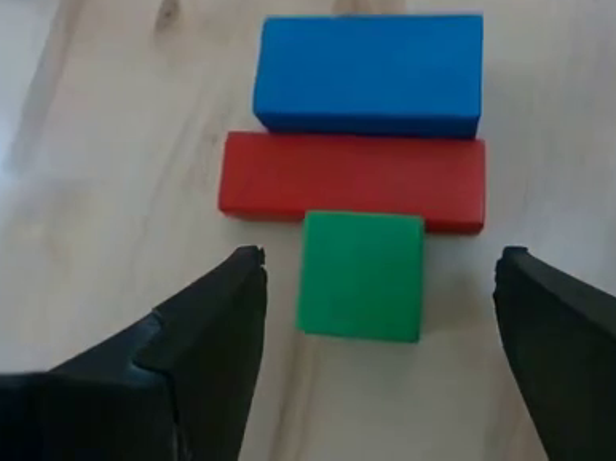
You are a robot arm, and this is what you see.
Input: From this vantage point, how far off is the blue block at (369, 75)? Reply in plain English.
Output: Looking through the camera, the blue block at (369, 75) is about 13.5cm away.
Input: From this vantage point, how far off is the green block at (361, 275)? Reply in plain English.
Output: Looking through the camera, the green block at (361, 275) is about 12.3cm away.
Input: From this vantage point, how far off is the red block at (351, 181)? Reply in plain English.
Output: Looking through the camera, the red block at (351, 181) is about 14.1cm away.
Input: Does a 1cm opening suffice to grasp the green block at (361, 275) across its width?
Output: no
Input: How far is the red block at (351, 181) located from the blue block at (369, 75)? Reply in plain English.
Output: Taking depth into account, the red block at (351, 181) and the blue block at (369, 75) are 2.8cm apart.
